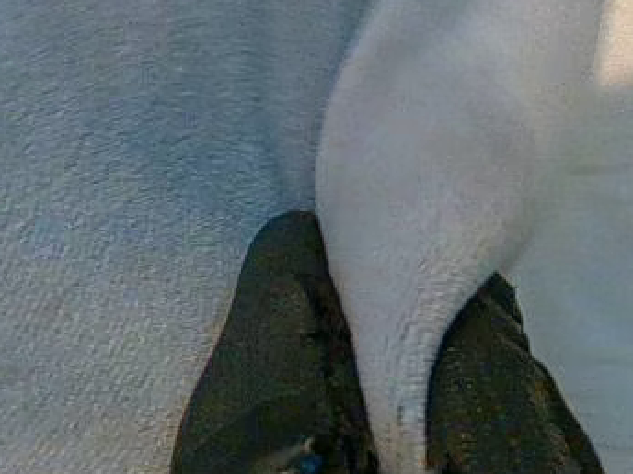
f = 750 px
By my estimate, the point at (170, 221) is 3.7 inches from the camera.
The distance from the camera to the grey pillow at (427, 203) is 2.9 inches.
Relative to the camera, the point at (186, 107) sits at a depth of 3.8 inches.
The distance separating the point at (311, 96) and the grey pillow at (427, 203) is roughly 1.2 inches.
